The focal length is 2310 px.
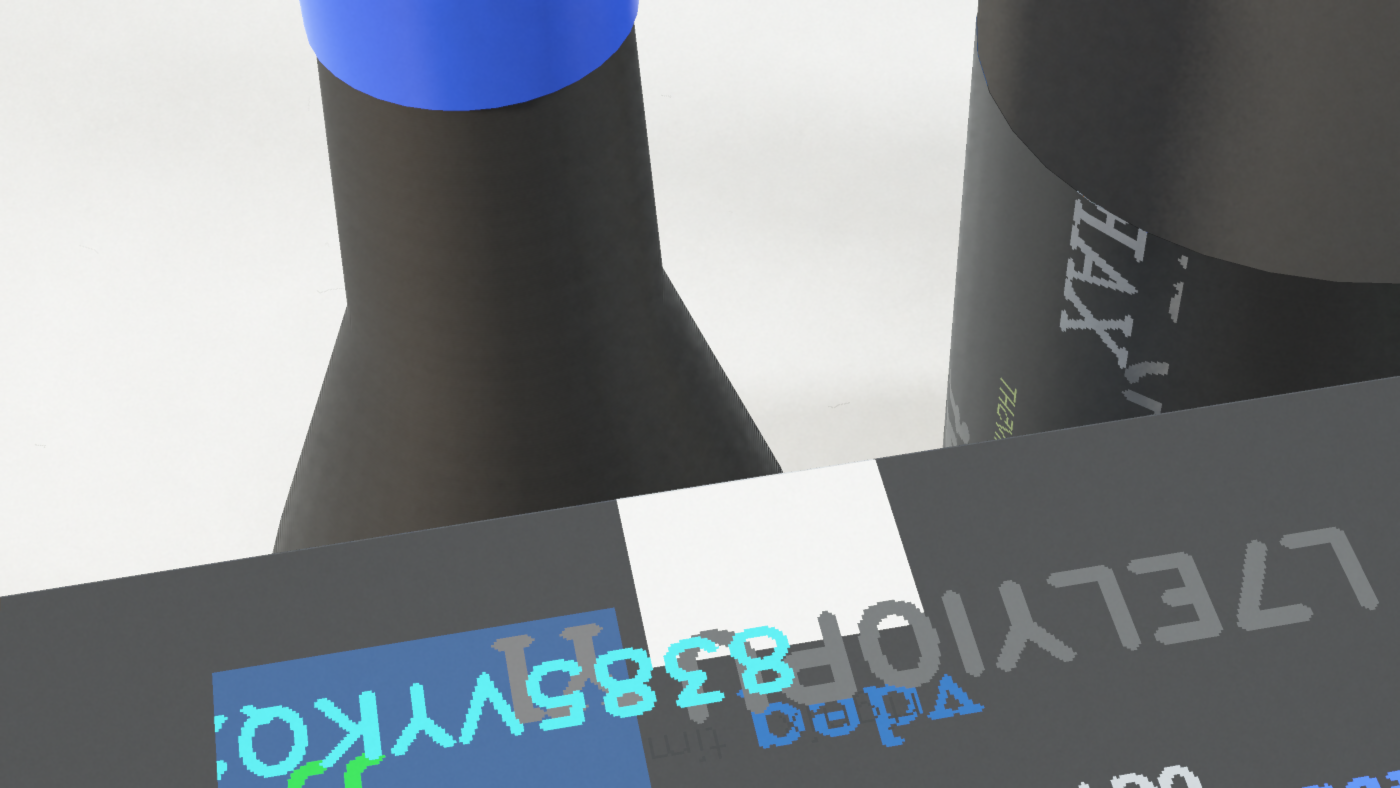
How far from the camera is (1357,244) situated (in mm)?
259

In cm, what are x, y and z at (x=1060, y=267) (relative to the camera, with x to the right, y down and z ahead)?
(4.5, -1.6, 28.5)

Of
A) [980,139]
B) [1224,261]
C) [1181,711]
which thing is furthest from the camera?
[980,139]

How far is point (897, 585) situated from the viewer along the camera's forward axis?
159 mm

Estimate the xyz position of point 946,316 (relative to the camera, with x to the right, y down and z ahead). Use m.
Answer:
(0.051, -0.016, 0.480)

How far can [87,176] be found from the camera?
0.516 meters

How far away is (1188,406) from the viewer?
28.5cm

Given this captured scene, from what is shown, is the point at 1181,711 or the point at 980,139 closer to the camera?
the point at 1181,711

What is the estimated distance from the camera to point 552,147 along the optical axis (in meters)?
0.202

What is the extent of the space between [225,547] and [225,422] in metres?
0.033

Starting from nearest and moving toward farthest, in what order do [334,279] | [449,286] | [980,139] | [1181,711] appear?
[1181,711] → [449,286] → [980,139] → [334,279]

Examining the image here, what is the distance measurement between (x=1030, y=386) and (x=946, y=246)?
19.3 cm

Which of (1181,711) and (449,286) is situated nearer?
(1181,711)

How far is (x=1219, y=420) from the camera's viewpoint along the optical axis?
0.168 metres

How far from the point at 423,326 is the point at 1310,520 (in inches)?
3.50

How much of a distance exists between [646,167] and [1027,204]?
0.269 ft

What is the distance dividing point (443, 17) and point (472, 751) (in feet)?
0.219

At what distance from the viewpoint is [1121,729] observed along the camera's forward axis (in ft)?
0.493

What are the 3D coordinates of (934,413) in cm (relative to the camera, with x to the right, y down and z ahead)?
(4.7, 0.4, 46.1)

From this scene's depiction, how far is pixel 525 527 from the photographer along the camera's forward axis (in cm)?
16.3

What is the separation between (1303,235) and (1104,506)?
107 mm

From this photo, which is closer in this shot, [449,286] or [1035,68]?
[449,286]

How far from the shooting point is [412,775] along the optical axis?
149mm
